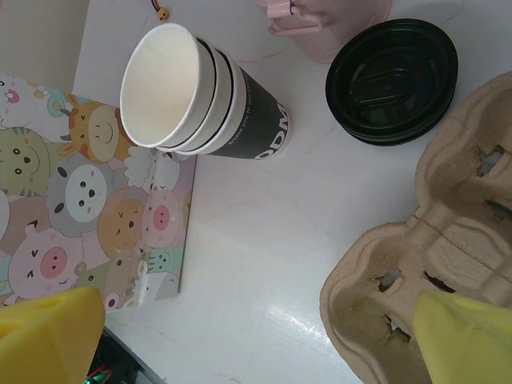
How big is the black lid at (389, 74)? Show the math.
Real span ≈ 9.1 cm
Edge pixels: (362, 33), (427, 131)
Apparent span = √((427 − 362)² + (131 − 33)²) = 118 px
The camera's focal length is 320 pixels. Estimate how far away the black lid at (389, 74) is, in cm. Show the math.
Distance from the camera = focal length × real span ÷ apparent span = 320 × 9.1 ÷ 118 = 24.7 cm
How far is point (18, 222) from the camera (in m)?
0.23
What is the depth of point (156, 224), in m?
0.35
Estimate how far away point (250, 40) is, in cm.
35.9
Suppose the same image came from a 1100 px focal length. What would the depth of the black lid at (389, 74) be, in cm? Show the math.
Distance from the camera = focal length × real span ÷ apparent span = 1100 × 9.1 ÷ 118 = 84.8 cm
